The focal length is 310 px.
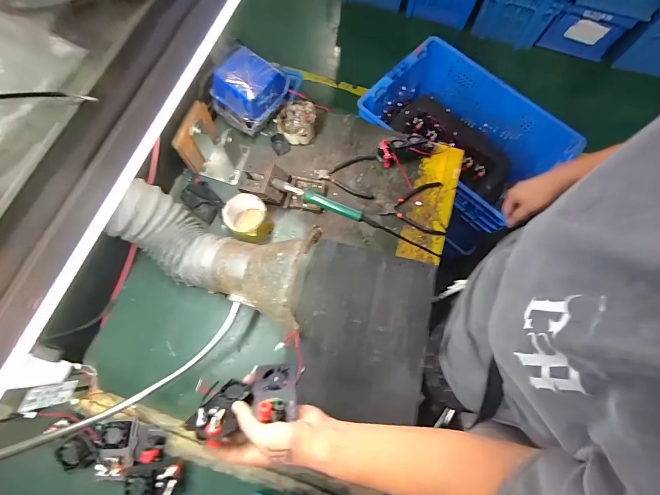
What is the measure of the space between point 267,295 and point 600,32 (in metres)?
2.20

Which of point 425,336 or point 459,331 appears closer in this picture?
point 459,331

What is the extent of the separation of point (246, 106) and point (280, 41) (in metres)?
1.29

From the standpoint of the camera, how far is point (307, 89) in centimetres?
164.5

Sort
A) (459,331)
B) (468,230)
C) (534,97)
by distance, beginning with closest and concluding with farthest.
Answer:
(459,331) < (468,230) < (534,97)

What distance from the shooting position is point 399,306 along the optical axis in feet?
2.10

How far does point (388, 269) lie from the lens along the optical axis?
650 millimetres

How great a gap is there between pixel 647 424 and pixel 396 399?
1.444 ft

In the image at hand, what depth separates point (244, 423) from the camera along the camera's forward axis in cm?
38.2

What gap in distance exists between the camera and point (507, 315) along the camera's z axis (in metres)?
0.30

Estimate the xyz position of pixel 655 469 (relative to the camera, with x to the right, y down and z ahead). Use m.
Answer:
(0.159, 0.109, 0.152)

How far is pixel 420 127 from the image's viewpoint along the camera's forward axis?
3.224 ft

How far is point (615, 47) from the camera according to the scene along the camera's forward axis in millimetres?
1651

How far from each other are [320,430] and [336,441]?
23mm

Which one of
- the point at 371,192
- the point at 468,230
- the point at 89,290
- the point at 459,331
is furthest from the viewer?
the point at 468,230

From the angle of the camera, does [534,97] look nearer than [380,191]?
No

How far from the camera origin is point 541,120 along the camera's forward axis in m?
0.96

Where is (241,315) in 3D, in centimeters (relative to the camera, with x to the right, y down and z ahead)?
(-17.6, 13.4, 62.3)

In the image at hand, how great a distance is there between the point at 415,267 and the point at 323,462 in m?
0.41

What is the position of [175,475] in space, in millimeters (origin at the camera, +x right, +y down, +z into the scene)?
(-258, 381, 525)

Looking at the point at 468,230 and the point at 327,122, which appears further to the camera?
the point at 468,230

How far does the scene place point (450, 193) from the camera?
713 mm

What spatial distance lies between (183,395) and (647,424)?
0.63 metres
